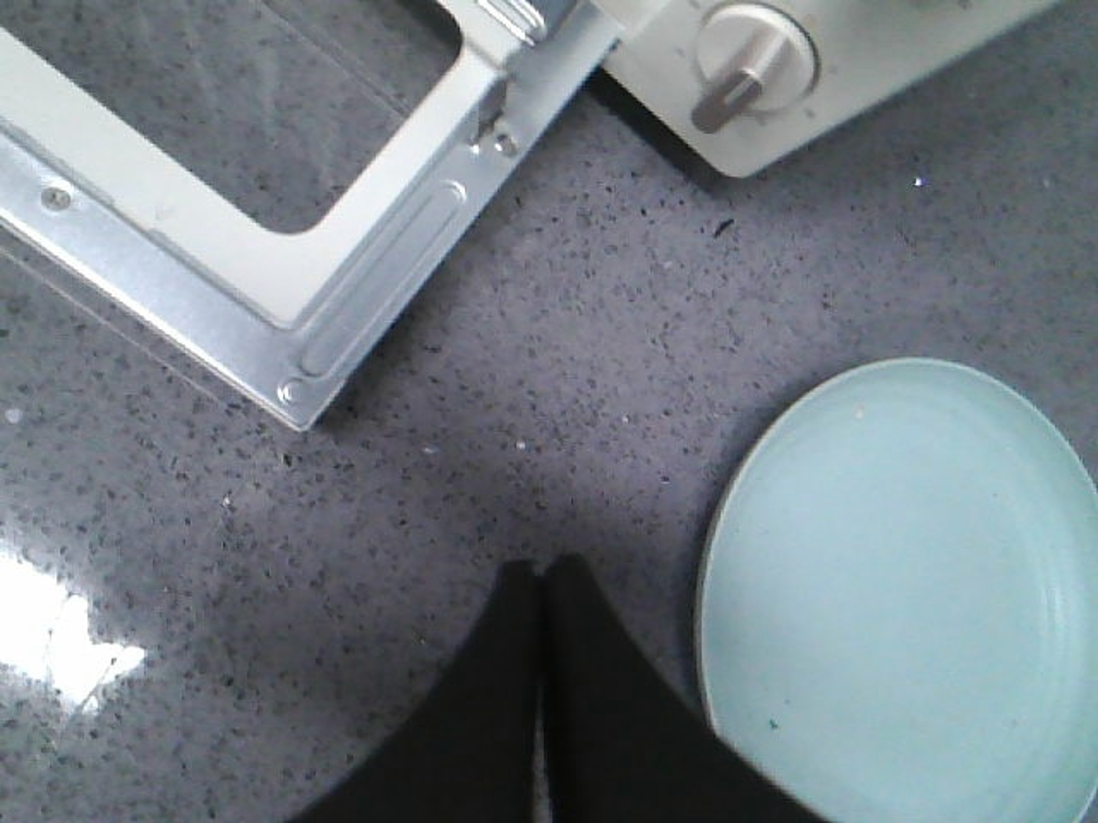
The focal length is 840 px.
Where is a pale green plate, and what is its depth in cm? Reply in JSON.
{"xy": [898, 599], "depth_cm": 33.4}
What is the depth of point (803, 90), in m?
0.24
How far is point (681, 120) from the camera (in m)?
0.28
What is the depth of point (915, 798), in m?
0.32
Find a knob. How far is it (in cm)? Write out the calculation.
Location: (757, 59)
Edge pixels: (699, 66), (816, 72)
Size in pixels = √((816 - 699)² + (72 - 66)²) = 117 px
Actual size ≈ 3.4 cm
Distance = focal length · actual size / size in pixels = 840 · 3.4 / 117 = 24.4 cm
